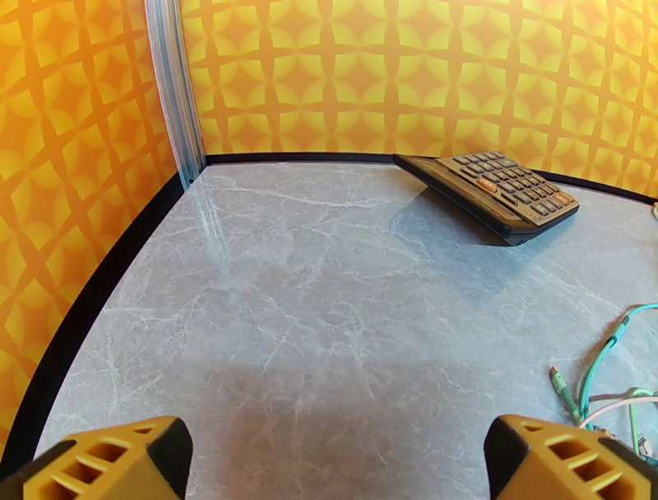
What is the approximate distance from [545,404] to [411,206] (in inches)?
8.77

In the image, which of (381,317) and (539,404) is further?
(381,317)

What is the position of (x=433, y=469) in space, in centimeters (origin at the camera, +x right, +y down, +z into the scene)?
(5.4, 11.1, 15.6)

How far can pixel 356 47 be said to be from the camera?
0.342 m

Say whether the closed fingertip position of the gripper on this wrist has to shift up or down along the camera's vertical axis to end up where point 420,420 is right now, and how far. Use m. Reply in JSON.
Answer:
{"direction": "down", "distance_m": 0.041}

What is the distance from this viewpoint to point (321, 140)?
1.408ft

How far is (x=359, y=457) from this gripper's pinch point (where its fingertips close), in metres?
0.094

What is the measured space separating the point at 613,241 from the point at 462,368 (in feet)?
0.858

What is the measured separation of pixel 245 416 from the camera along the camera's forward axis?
0.607 ft

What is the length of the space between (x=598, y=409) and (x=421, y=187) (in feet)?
0.920

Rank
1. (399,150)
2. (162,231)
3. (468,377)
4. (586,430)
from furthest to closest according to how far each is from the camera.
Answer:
(399,150)
(162,231)
(468,377)
(586,430)

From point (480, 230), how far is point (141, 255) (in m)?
0.325

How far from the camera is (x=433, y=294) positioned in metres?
0.248

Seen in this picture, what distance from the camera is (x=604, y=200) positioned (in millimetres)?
344

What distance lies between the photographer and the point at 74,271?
26.6 centimetres

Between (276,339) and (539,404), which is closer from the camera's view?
(539,404)

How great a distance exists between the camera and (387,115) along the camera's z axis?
39.5 centimetres

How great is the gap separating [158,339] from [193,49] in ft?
1.187

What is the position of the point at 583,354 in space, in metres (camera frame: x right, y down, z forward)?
(0.184, 0.066, 0.194)

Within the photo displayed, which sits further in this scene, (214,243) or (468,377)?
(214,243)

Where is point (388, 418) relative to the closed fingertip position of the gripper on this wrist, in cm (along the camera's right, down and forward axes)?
(3.0, 3.9, 9.2)

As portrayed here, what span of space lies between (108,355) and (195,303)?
8.5 cm

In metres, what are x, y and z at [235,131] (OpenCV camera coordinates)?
(-0.131, -0.180, 0.432)

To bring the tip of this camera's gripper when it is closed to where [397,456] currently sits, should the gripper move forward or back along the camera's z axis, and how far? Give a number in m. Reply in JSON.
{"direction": "forward", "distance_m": 0.073}

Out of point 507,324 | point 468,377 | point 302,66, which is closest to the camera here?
point 468,377

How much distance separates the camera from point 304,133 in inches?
16.77

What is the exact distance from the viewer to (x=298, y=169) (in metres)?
0.400
